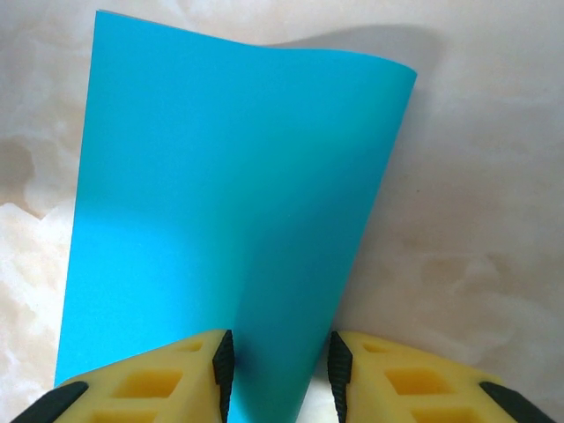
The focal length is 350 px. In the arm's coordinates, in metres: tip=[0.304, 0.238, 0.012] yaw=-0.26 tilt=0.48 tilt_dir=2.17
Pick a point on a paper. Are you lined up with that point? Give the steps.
Paper: pixel (227, 225)
Where the gripper would land: (284, 346)
Error right in the image ≈ -0.017 m
Error up in the image ≈ 0.032 m
Image right, in the arm's axes = (cos(yaw), sin(yaw)) = (cos(-0.26), sin(-0.26)) = (0.966, -0.257)
Image up, in the arm's axes = (-sin(yaw), cos(yaw)) = (0.257, 0.966)
Move = error right × image right + error up × image up = -0.017 × (0.966, -0.257) + 0.032 × (0.257, 0.966) = (-0.008, 0.035) m
New position = tip + move = (0.304, 0.238) + (-0.008, 0.035) = (0.296, 0.273) m
Distance to move = √((-0.008)² + 0.035²) = 0.036 m
Lined up (within 0.02 m)? 0.036 ≥ 0.02, so no
